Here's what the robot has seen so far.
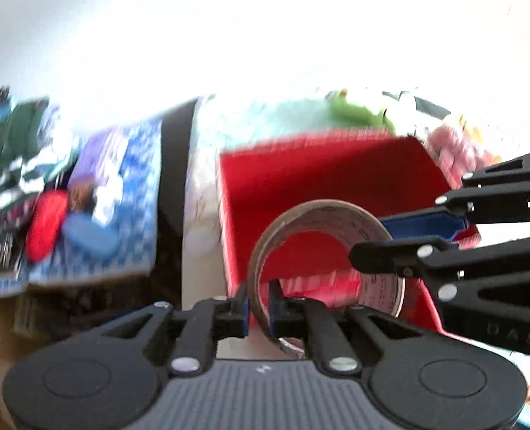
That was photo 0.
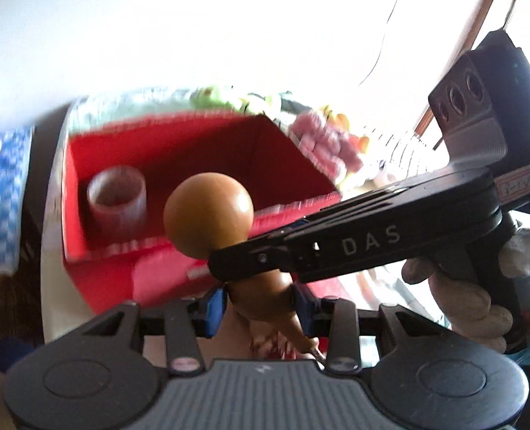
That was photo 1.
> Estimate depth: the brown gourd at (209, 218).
13.6 centimeters.
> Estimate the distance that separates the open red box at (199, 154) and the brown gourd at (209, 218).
29.0 centimeters.
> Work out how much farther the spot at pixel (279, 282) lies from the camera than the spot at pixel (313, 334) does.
3.5 centimeters.
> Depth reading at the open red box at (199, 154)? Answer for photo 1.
40.0 centimeters.
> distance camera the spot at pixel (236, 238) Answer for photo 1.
14.4 centimeters.
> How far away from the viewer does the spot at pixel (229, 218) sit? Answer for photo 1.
13.9 centimeters.
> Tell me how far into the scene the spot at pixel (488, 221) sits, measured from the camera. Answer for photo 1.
6.6 centimeters.
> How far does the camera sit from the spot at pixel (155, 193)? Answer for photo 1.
39.8 centimeters.
